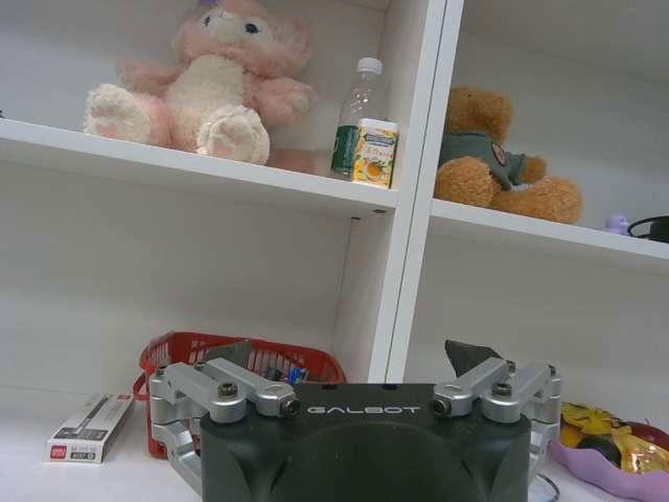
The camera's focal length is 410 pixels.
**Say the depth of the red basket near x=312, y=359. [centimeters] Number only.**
63.5

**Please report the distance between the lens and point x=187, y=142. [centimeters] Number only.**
48.2

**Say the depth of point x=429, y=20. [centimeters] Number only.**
42.4

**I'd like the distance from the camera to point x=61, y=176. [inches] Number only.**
23.4

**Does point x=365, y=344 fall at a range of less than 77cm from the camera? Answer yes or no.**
Yes

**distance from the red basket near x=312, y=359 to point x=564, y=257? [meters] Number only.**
0.457

